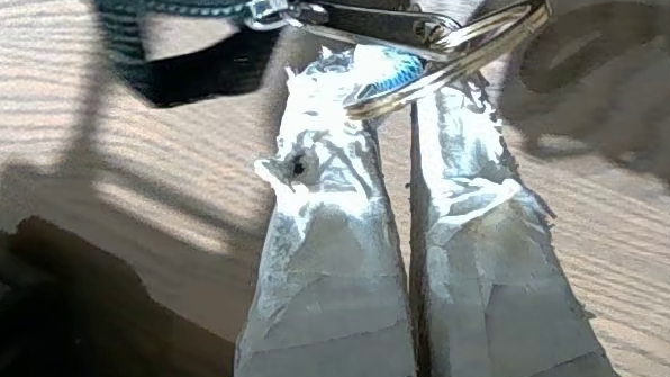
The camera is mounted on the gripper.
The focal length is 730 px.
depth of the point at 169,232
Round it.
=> 36 centimetres
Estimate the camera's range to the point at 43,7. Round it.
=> 32 centimetres
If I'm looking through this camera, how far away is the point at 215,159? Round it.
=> 33 centimetres
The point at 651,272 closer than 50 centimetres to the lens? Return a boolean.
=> true
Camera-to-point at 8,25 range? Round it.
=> 33 centimetres
